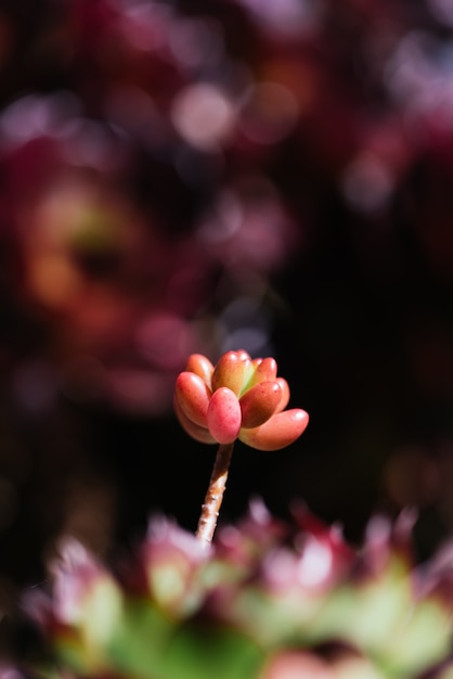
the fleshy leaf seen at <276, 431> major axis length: 0.014 meters
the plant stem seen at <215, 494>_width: 0.003 meters
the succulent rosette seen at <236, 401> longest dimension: 0.029 meters
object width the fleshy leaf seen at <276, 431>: 0.007 meters
